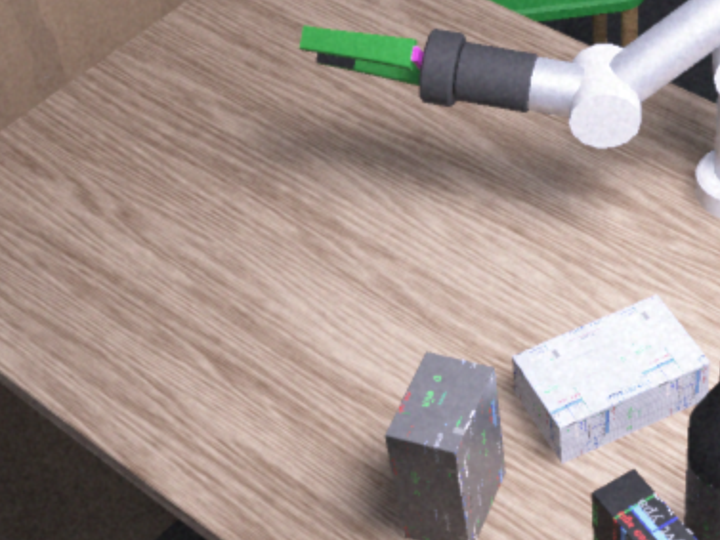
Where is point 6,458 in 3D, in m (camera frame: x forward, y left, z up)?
(2.154, 0.483, -0.260)

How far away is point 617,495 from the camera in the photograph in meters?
1.210

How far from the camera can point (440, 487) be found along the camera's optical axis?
132.6 cm

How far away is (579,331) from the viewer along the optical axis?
1480 millimetres

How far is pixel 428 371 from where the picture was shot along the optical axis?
134.2cm

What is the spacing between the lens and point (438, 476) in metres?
1.314

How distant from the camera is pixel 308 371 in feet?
5.142

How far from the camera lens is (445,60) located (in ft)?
4.911

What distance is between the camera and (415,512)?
1373 millimetres

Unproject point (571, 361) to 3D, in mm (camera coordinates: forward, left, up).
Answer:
(1456, -201, -87)
